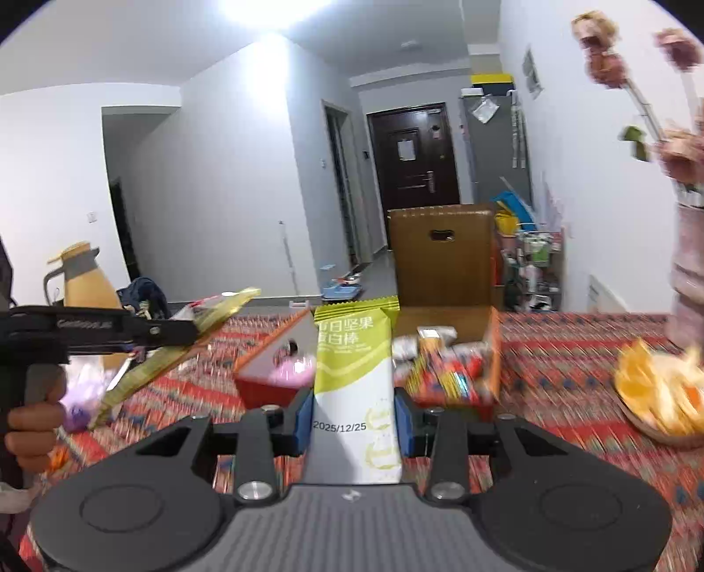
Tell me the distance from the camera to the smooth flat green-white bar located at (x=354, y=374). Measure in m.
Answer: 0.13 metres
Tell me the distance from the camera to the point at (x=203, y=431). Measure in m.
Answer: 0.08 metres
Tell me the distance from the camera to the point at (x=544, y=105). Measure in m.
Answer: 1.41 metres
